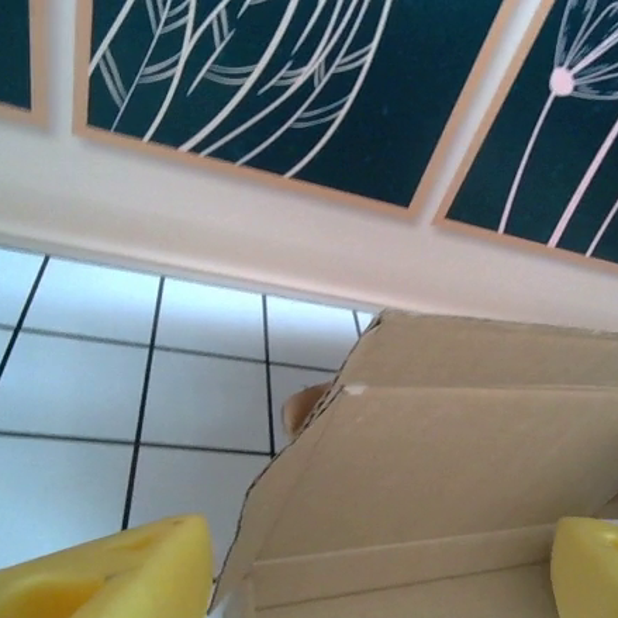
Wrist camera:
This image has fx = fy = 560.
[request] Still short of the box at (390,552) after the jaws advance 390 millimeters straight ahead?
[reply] No.
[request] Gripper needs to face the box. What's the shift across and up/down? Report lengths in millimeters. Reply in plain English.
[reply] For a straight-on approach to the box, shift the end effector 9 millimeters right and 208 millimeters down.
